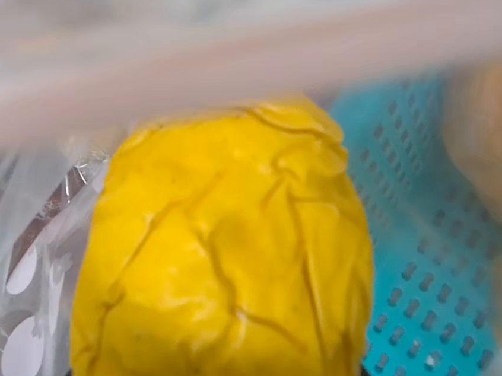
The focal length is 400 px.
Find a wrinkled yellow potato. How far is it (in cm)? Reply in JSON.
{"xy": [222, 287], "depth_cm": 6.3}
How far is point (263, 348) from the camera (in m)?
0.06
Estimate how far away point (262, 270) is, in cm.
6.5
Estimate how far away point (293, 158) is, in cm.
7.4
